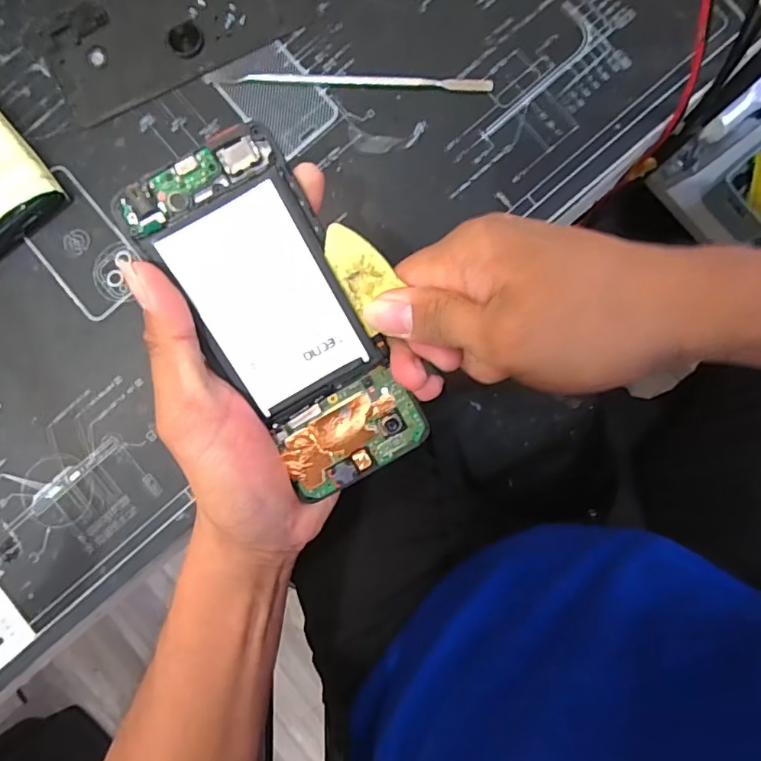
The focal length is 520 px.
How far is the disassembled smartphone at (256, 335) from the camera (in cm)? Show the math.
Edge pixels: (184, 158), (369, 475)
Actual span across the line of sight: about 16.2 cm
Span in the image = sqrt((369 - 184)^2 + (475 - 158)^2) = 367 px
Depth = focal length * actual span / span in the image = 520 * 16.2 / 367 = 23.0 cm
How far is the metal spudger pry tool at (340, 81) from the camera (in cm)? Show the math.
Edge pixels: (226, 79), (493, 89)
Actual span across the line of sight: about 15.5 cm
Span in the image = sqrt((493 - 226)^2 + (89 - 79)^2) = 267 px
Depth = focal length * actual span / span in the image = 520 * 15.5 / 267 = 30.2 cm
